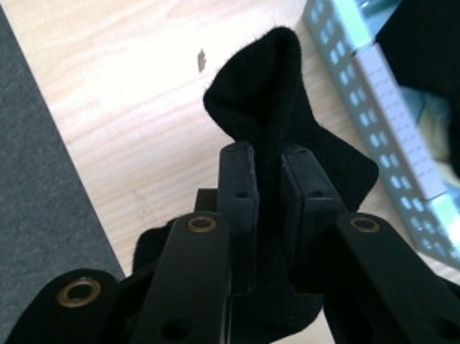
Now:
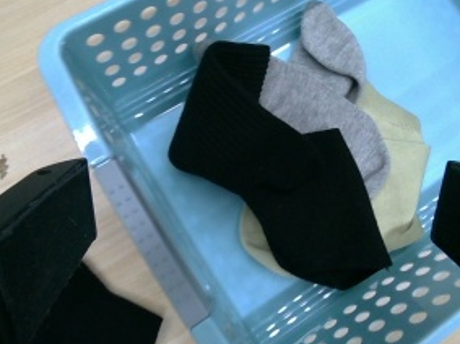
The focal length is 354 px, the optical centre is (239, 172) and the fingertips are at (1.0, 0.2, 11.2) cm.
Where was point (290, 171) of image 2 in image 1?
out of view
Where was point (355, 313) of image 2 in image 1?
out of view
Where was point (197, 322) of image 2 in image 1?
[437, 194]
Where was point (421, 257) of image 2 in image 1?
out of view
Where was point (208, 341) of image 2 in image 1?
[445, 212]
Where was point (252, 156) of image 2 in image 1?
out of view
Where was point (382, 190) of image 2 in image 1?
out of view
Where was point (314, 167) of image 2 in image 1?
out of view
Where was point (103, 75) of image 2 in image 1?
out of view
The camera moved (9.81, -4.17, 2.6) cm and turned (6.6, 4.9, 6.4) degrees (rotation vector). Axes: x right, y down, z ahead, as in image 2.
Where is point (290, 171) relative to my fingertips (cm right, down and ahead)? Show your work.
Match in image 1: out of view, so can't triangulate
Depth by eye: about 19.1 cm
Right of the camera = (x - centre x) * depth / focal length = (290 - 239) * 19.1 / 354 = 2.8 cm
Down from the camera = (y - centre y) * depth / focal length = (171 - 172) * 19.1 / 354 = -0.1 cm
Offset = (right, down, depth) - fingertips = (2.8, -0.1, 19.1) - (1.0, 0.2, 11.2) = (1.8, -0.3, 7.9) cm
If I closed now, would that point be between the fingertips? no
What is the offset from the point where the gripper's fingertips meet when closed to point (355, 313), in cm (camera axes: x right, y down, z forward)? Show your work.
Match in image 1: out of view, so can't triangulate
Depth by eye: about 20.4 cm
Right of the camera = (x - centre x) * depth / focal length = (355 - 239) * 20.4 / 354 = 6.7 cm
Down from the camera = (y - centre y) * depth / focal length = (313 - 172) * 20.4 / 354 = 8.1 cm
Offset = (right, down, depth) - fingertips = (6.7, 8.1, 20.4) - (1.0, 0.2, 11.2) = (5.7, 7.9, 9.2) cm
If I closed now, would that point be between the fingertips? no
